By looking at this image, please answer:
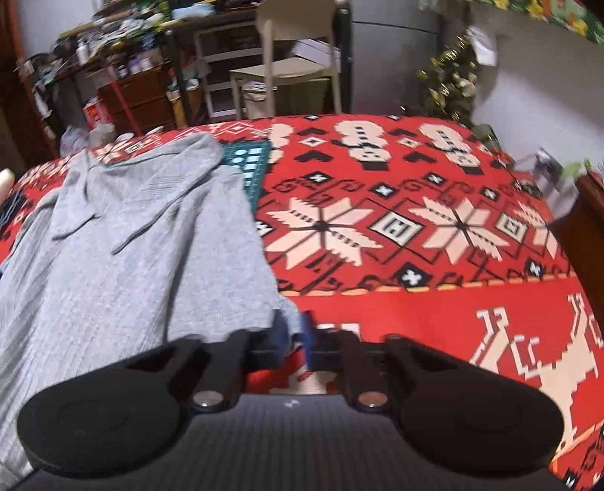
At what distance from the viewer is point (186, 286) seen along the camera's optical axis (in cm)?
19.3

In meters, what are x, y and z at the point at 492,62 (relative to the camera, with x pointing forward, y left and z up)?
(0.756, -0.863, 0.799)

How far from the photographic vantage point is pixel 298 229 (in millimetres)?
231

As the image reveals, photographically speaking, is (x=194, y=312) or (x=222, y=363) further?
(x=194, y=312)

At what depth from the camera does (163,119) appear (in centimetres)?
156.5

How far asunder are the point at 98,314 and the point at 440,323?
25.0cm

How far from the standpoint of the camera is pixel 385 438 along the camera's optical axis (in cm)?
4.3

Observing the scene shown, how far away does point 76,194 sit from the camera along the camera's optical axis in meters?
0.294

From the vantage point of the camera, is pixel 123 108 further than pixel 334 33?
Yes

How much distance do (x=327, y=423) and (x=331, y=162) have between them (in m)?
0.287

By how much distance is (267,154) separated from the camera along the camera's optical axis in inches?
12.74

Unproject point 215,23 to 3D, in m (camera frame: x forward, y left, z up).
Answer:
(1.088, 0.397, 1.196)

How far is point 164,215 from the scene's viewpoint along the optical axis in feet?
0.827

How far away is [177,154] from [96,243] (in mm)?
134

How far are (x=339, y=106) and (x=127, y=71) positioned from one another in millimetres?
1397

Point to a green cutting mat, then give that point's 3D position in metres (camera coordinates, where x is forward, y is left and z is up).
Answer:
[249, 166], at (0.306, 0.046, 0.093)

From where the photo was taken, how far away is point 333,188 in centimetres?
26.7

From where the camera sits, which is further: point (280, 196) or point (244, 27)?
point (244, 27)
